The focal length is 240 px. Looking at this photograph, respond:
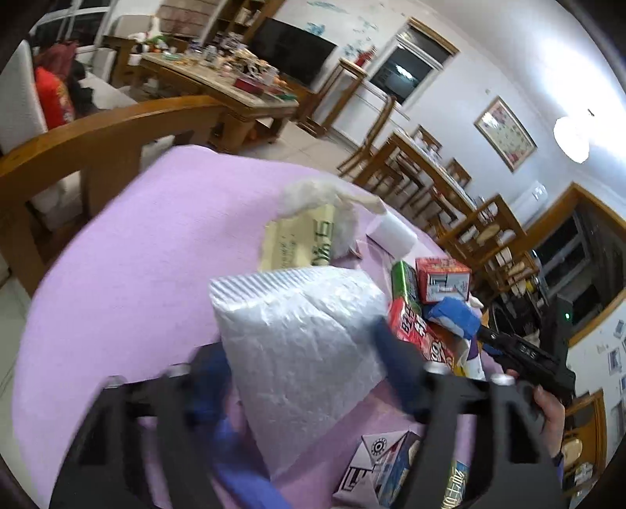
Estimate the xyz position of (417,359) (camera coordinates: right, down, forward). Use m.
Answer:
(0.042, 0.037, 0.081)

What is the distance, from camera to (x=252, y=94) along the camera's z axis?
1.420m

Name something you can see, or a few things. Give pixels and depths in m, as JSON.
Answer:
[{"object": "lilac-clothed desk", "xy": [128, 250], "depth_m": 0.156}, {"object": "white crinkled plastic mailer bag", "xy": [297, 337], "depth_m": 0.092}]

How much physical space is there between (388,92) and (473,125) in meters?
1.389

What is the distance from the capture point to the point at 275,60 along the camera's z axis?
8.462 feet

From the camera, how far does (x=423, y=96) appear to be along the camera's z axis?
2.599 m

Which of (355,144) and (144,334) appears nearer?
(144,334)

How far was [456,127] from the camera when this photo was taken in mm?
2653

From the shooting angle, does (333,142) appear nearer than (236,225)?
No

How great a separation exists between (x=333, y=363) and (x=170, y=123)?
800 mm

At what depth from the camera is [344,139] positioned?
3350 mm

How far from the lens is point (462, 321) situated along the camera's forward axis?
21.1cm

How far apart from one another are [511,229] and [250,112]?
208.5 centimetres

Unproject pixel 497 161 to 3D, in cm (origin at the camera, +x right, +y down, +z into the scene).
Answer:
(292.6, -157.5, 261.2)

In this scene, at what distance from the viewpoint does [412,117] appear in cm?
284.7

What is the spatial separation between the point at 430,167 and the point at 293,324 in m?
2.006

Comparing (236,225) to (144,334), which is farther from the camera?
(236,225)

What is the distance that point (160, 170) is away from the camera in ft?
0.758
